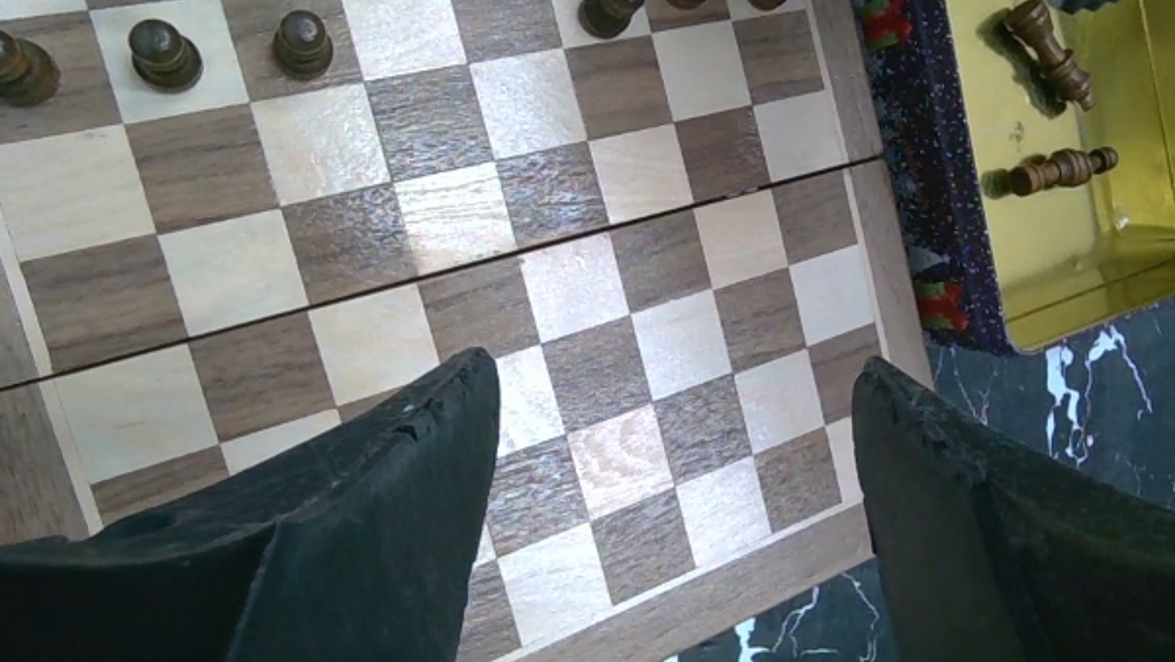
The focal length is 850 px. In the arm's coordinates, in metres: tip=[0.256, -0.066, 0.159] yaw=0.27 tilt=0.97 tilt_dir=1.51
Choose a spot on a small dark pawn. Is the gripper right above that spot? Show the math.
Small dark pawn: pixel (12, 65)
Where the gripper would land: (509, 336)
Error right in the picture ≈ -0.119 m
Error up in the picture ≈ 0.065 m
Picture right, in the arm's axes = (cos(yaw), sin(yaw)) = (cos(0.27), sin(0.27)) = (0.964, 0.267)
Picture up, in the arm's axes = (-sin(yaw), cos(yaw)) = (-0.267, 0.964)
Move = error right * picture right + error up * picture up = -0.119 * (0.964, 0.267) + 0.065 * (-0.267, 0.964) = (-0.132, 0.031) m
Target = tip + move = (0.256, -0.066) + (-0.132, 0.031) = (0.124, -0.035) m
Distance to move = sqrt((-0.132)^2 + 0.031^2) = 0.136 m
Lined up (within 0.02 m)? 0.136 >= 0.02, so no
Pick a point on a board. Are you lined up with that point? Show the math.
Board: pixel (208, 208)
Where the gripper would land: (509, 336)
Error right in the picture ≈ -0.081 m
Error up in the picture ≈ 0.036 m
Picture right, in the arm's axes = (cos(yaw), sin(yaw)) = (cos(0.27), sin(0.27)) = (0.964, 0.267)
Picture up, in the arm's axes = (-sin(yaw), cos(yaw)) = (-0.267, 0.964)
Move = error right * picture right + error up * picture up = -0.081 * (0.964, 0.267) + 0.036 * (-0.267, 0.964) = (-0.088, 0.013) m
Target = tip + move = (0.256, -0.066) + (-0.088, 0.013) = (0.168, -0.053) m
Distance to move = sqrt((-0.088)^2 + 0.013^2) = 0.089 m
Lined up (within 0.02 m)? 0.089 >= 0.02, so no
